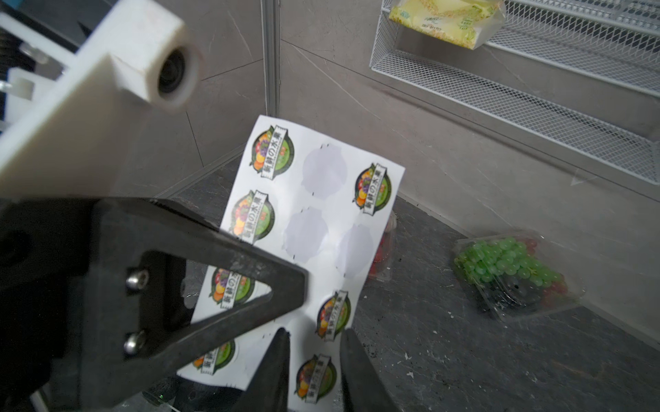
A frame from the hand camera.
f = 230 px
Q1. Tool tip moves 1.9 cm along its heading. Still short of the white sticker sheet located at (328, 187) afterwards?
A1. yep

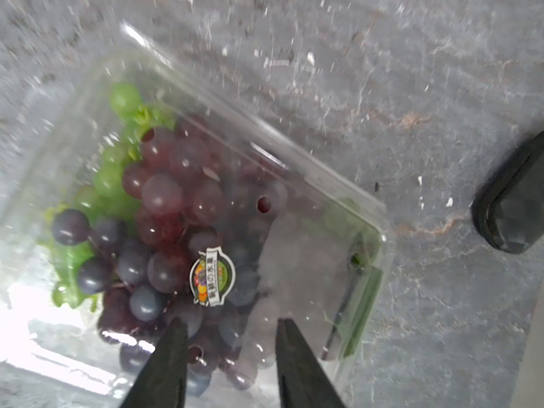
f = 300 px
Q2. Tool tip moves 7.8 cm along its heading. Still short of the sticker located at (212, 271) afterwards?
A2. nope

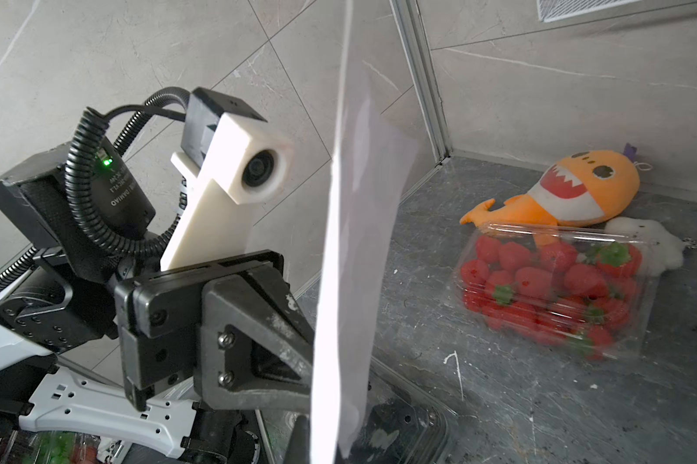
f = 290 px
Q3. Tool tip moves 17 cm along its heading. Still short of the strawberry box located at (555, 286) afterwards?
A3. yep

